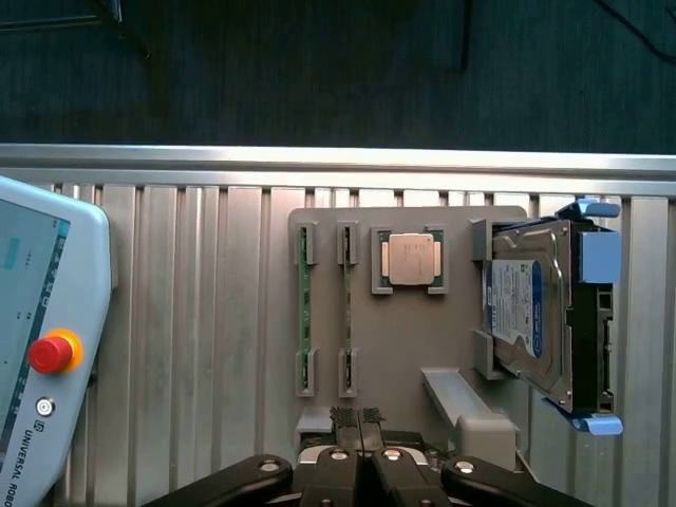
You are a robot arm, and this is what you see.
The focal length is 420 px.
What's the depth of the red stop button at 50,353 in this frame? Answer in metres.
Roughly 0.326 m
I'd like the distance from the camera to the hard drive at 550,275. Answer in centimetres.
Roughly 23.3 cm
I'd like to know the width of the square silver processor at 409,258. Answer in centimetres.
Roughly 4.7 cm
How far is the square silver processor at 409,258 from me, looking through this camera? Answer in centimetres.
Roughly 35.1 cm
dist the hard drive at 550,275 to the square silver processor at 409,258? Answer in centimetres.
Roughly 13.3 cm
